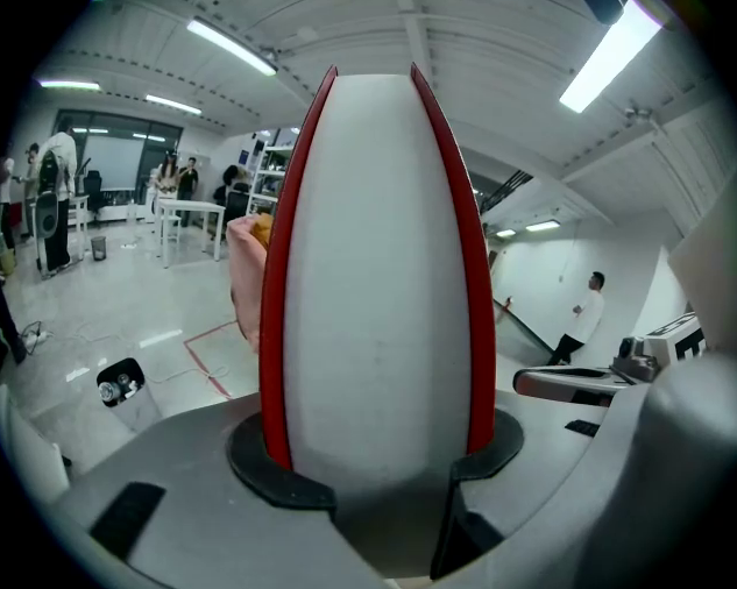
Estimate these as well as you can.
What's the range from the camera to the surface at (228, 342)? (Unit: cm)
It's roughly 99.9 cm from the lens.

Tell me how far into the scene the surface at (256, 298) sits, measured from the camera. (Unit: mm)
Estimated at 603 mm.

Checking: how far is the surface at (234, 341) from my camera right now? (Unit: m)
The surface at (234, 341) sits about 1.030 m away.

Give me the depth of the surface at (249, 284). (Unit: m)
The camera is 0.575 m from the surface at (249, 284).

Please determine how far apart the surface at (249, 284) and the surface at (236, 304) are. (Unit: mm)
roughly 187 mm

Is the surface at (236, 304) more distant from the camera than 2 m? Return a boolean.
false

